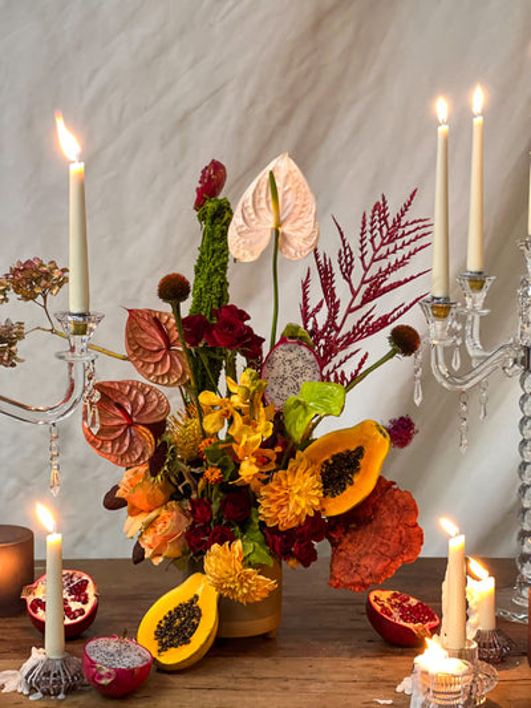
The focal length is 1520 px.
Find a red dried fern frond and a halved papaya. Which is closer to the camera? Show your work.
Red dried fern frond: at (361, 286), depth ~ 206.8 cm
Halved papaya: at (349, 464), depth ~ 186.5 cm
Depths: 186.5 < 206.8
Closer to the camera: halved papaya
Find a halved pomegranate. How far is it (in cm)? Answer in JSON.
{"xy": [71, 601], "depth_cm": 192.6}
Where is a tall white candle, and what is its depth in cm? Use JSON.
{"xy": [75, 225], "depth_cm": 165.0}
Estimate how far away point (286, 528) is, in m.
1.810
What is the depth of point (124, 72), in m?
2.594
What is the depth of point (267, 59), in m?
2.579
